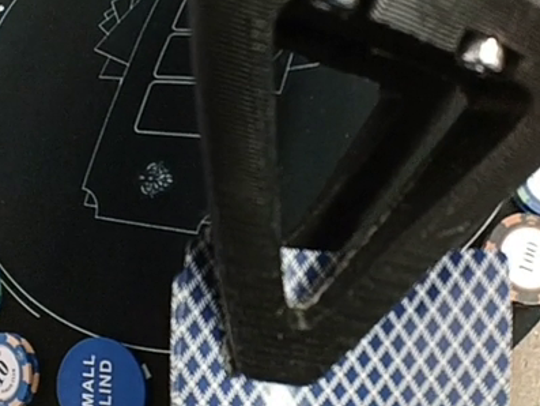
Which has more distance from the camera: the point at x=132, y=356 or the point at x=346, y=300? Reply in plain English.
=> The point at x=132, y=356, by depth.
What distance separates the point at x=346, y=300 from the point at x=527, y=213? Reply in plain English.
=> 0.144 metres
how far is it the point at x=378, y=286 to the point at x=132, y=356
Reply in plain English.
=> I get 0.159 metres.
